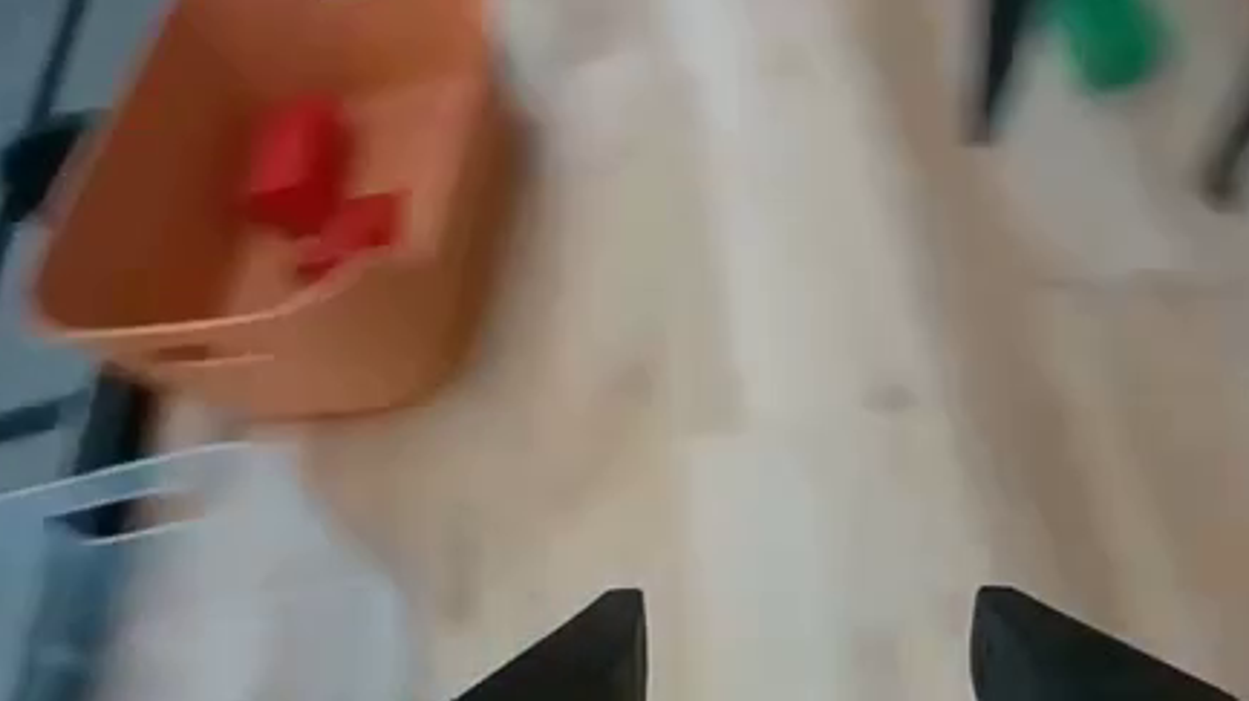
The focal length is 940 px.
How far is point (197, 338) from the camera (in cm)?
31.5
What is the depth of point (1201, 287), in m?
0.302
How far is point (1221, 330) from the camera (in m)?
0.293
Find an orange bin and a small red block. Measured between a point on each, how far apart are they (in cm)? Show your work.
Orange bin: at (350, 21), depth ≈ 41.5 cm
Small red block: at (304, 137), depth ≈ 39.1 cm
Gap across the image ≈ 6.1 cm
Depth gap = 41.5 − 39.1 = 2.4 cm
Straight-line distance = √(gap across the image² + depth gap²) = √(6.1² + 2.4²) = 6.6 cm
